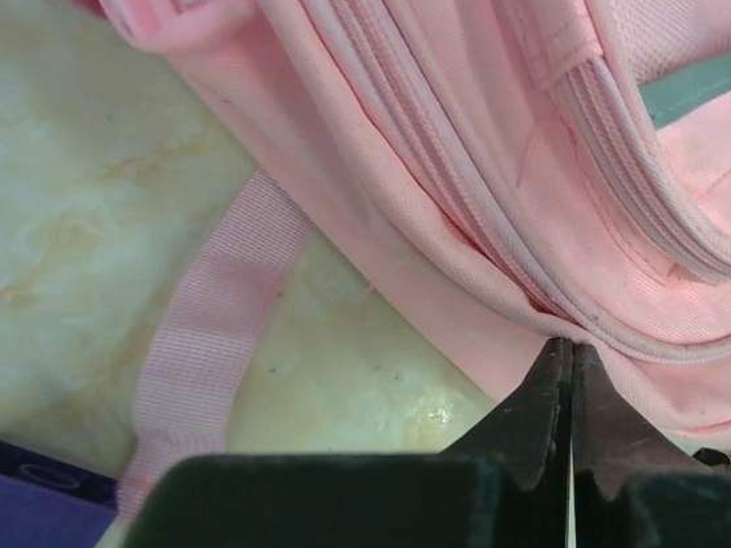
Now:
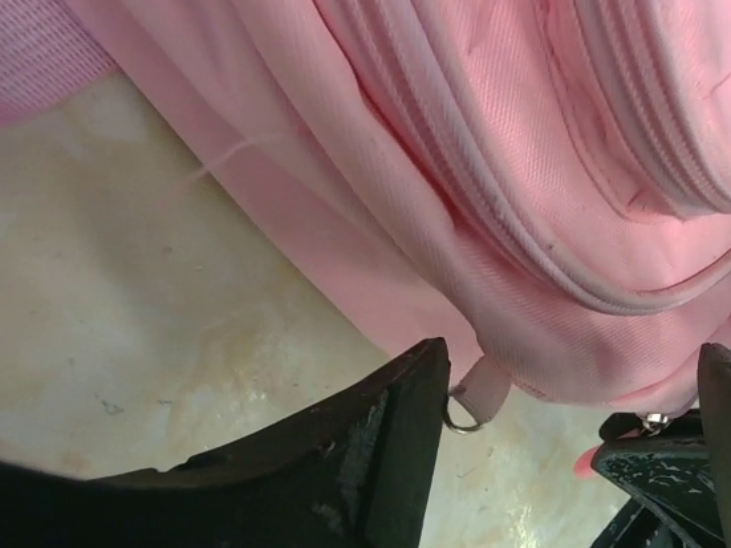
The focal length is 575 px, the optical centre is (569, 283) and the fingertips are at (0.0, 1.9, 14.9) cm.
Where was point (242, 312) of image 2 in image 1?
[426, 403]
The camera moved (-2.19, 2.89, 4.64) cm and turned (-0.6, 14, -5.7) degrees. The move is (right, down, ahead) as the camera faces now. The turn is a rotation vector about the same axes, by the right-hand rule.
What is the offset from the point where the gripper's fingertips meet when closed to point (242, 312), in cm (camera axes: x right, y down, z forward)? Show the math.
In image 1: (426, 403)
Lens distortion: small
With the camera's turn undone = (426, 403) rotated by (0.6, -14, 5.7) degrees = (252, 385)
Shift in y = 385 - 312 = 73 px
Pixels from centre = 385 - 283 = 102 px
Depth = (focal length * move down - pixels from centre * move ahead) / shift = (575 * 2.89 - 102 * 4.64) / 73 = (1661.75 - 473.28) / 73 = 1188.47 / 73 = 16.3 cm
Right of the camera = (x - centre x) * depth / focal length = (242 - 569) * 16.3 / 575 = -9.3 cm
Down from the camera = (y - centre y) * depth / focal length = (312 - 283) * 16.3 / 575 = 0.8 cm
From the fingertips = (right, down, depth) - fingertips = (-9.3, 0.8, 16.3) - (0.0, 1.9, 14.9) = (-9.3, -1.1, 1.4) cm
Would the fingertips close on that exact spot? no
